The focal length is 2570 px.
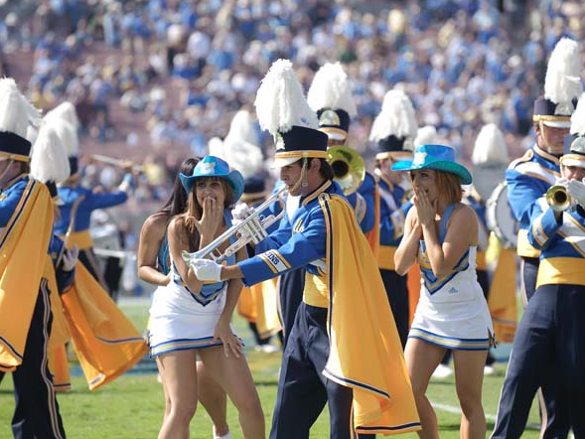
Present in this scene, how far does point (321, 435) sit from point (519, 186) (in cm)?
265

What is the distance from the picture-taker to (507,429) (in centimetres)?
1411

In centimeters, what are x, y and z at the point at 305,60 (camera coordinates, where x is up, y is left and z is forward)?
(339, -27, 5454)

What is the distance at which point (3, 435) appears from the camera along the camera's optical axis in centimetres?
1717

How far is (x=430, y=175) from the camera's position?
1266cm

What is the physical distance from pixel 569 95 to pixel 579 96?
0.32 feet

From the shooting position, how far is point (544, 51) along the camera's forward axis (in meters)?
56.4

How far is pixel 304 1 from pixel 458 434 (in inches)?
1748

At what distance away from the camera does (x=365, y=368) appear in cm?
1085

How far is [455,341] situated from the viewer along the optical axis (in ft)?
41.9

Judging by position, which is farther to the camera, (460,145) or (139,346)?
(460,145)

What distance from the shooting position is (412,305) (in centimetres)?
1842

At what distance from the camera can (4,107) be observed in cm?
1482

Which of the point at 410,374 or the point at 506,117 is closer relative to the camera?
the point at 410,374

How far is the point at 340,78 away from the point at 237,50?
128ft

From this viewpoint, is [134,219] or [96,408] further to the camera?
[134,219]

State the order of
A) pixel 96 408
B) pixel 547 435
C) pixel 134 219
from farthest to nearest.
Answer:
pixel 134 219 > pixel 96 408 > pixel 547 435

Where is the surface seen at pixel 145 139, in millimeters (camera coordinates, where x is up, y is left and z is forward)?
(1596, 2934, 51234)

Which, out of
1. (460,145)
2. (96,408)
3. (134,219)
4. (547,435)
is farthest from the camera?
(460,145)

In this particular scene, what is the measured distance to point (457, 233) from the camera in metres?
12.6

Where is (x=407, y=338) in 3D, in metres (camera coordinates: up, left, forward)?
(-0.67, -0.65, 14.53)

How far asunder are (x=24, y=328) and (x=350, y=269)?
139 inches

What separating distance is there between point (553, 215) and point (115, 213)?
1940cm
